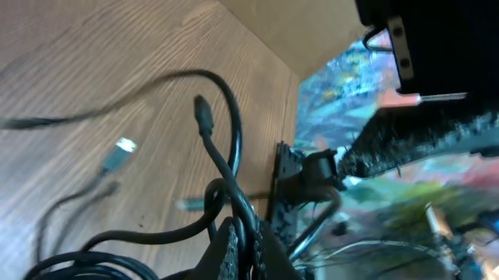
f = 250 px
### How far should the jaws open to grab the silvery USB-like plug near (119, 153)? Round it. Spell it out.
three centimetres

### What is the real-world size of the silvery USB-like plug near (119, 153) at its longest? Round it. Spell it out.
six centimetres

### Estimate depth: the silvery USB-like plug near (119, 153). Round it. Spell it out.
thirty-nine centimetres

